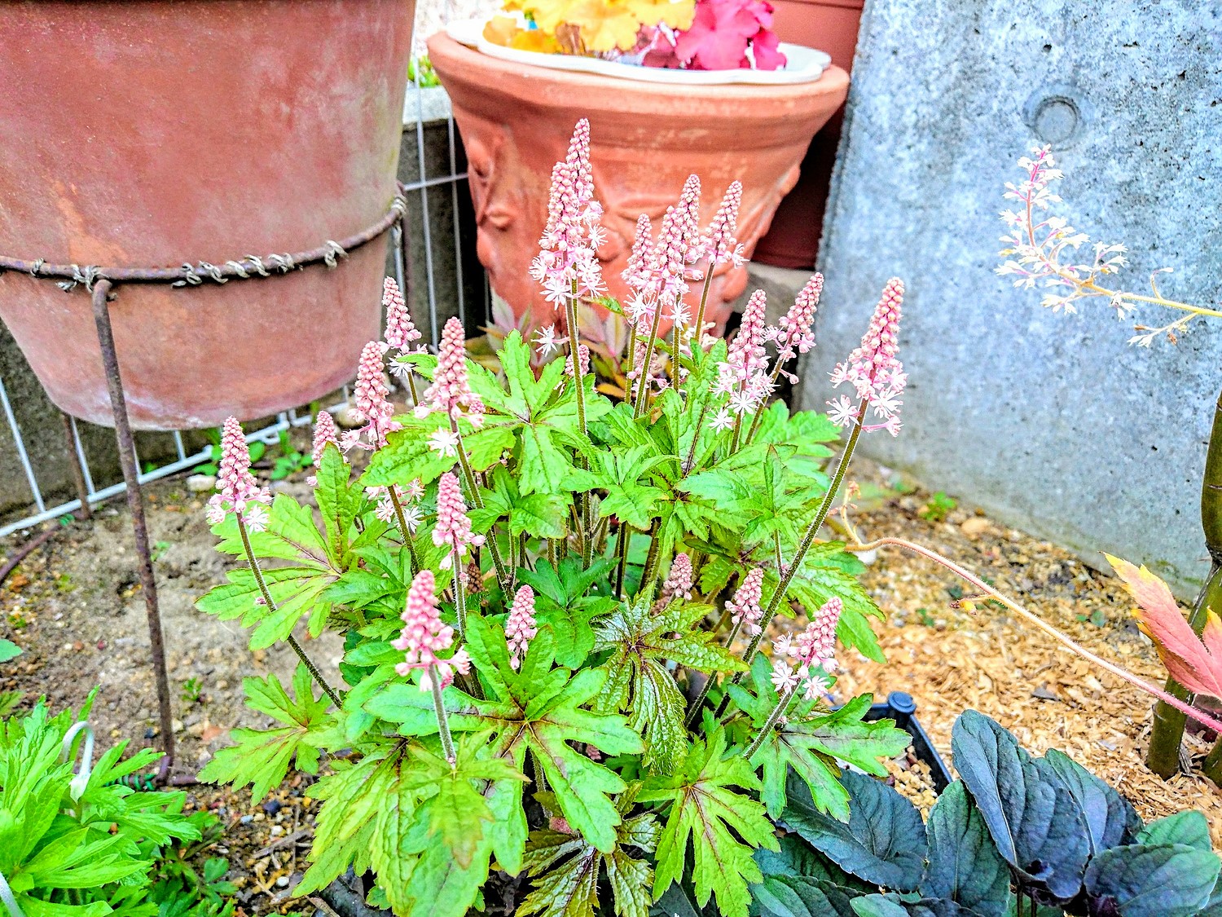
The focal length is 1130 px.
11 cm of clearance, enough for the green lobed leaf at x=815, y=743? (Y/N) Y
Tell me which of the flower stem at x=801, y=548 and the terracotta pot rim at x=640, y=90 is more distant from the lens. The terracotta pot rim
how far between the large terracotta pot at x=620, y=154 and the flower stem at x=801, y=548 42.4 cm
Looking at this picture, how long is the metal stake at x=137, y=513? 29.1 cm
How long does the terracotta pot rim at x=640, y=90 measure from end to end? 28.7 cm
